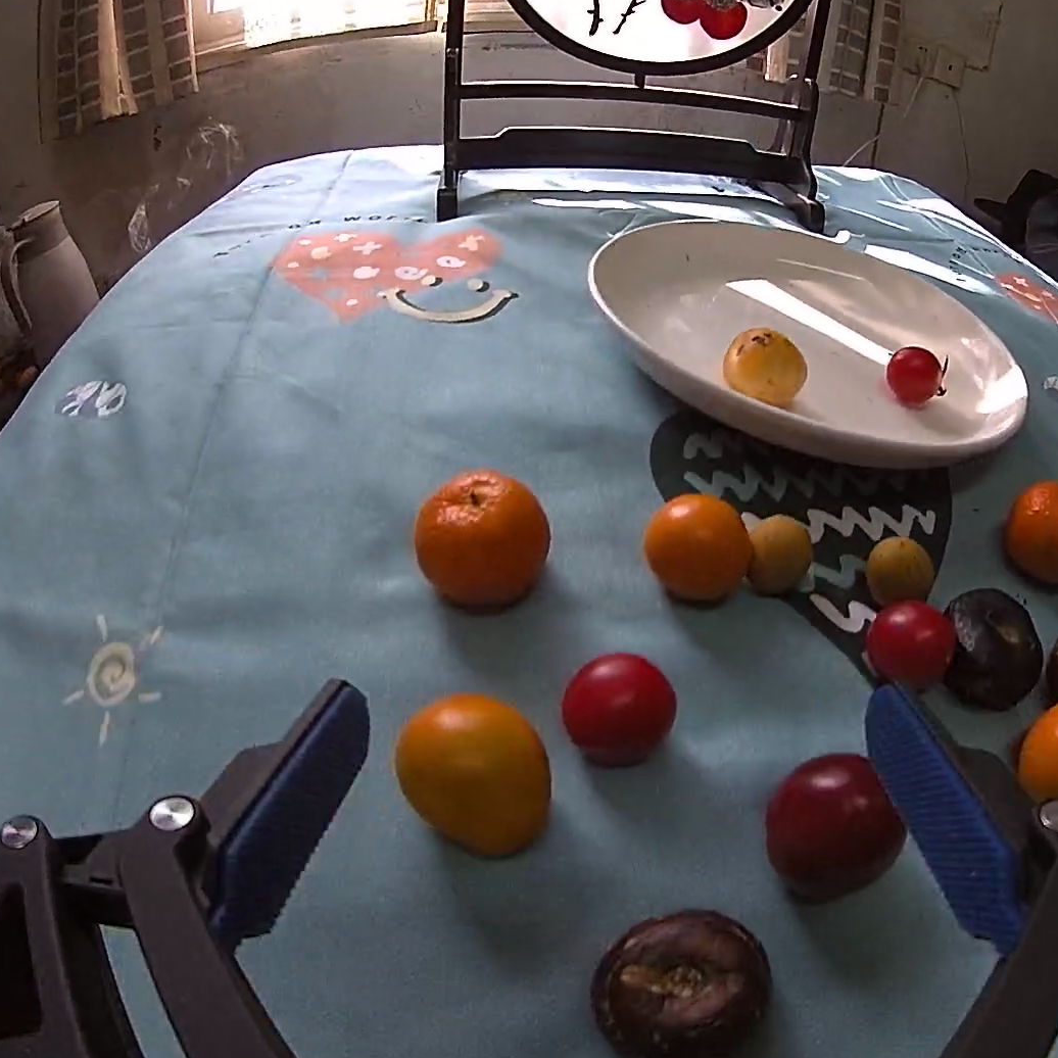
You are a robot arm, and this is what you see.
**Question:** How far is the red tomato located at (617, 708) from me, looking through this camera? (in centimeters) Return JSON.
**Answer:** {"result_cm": 15.7}

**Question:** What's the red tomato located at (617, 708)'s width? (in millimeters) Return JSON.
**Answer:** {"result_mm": 30}

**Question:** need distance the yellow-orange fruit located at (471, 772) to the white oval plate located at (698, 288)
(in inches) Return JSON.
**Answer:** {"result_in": 13.0}

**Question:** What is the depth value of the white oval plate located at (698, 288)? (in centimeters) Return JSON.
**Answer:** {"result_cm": 38.2}

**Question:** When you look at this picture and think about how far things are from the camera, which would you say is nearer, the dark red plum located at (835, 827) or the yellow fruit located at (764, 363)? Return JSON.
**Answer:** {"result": "dark red plum"}

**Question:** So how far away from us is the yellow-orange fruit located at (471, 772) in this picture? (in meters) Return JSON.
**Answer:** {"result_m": 0.132}

